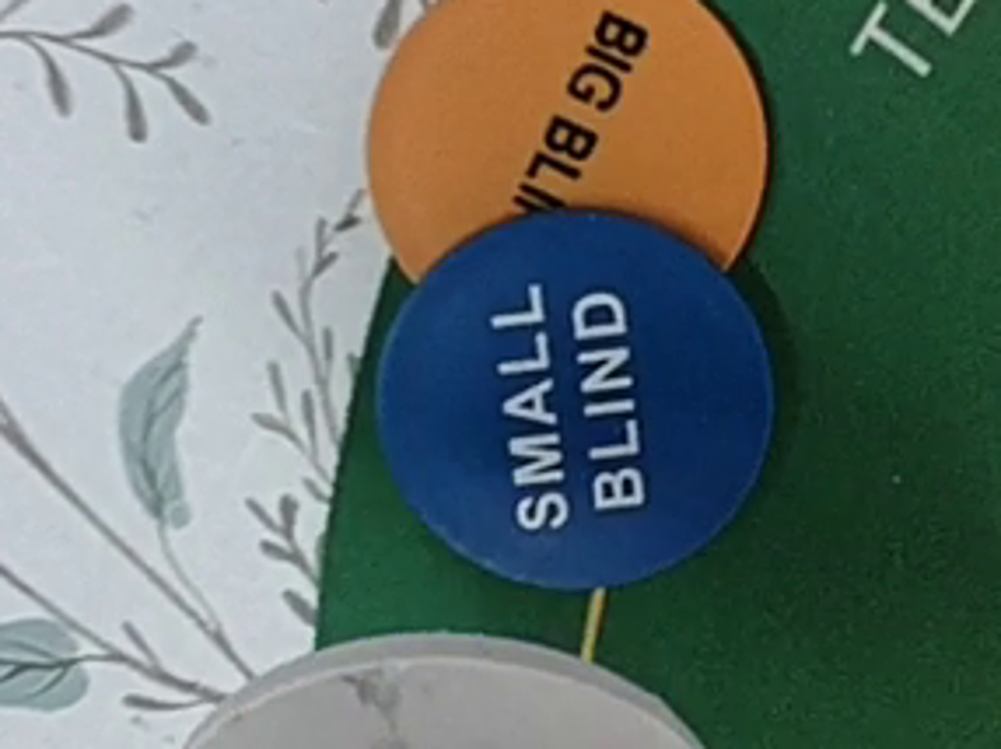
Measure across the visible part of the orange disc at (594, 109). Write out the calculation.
True size ≈ 4.7 cm
Edges: (374, 117), (762, 104)
Apparent size = √((762 - 374)² + (117 - 104)²) = 388 px
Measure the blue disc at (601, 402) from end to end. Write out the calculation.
True size ≈ 4.8 cm
Edges: (379, 402), (771, 402)
Apparent size = 771 - 379 = 392 px
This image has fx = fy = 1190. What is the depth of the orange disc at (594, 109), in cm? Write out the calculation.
Depth = focal length × true size / apparent size = 1190 × 4.7 / 388 = 14.4 cm
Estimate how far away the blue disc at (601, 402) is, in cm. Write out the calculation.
Depth = focal length × true size / apparent size = 1190 × 4.8 / 392 = 14.6 cm
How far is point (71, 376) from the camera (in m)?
0.157
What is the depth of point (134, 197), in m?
0.153
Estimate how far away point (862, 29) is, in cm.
14.1
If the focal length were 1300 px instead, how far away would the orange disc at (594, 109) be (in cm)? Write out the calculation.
Depth = focal length × true size / apparent size = 1300 × 4.7 / 388 = 15.7 cm
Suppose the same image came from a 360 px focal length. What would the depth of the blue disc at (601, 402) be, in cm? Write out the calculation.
Depth = focal length × true size / apparent size = 360 × 4.8 / 392 = 4.4 cm
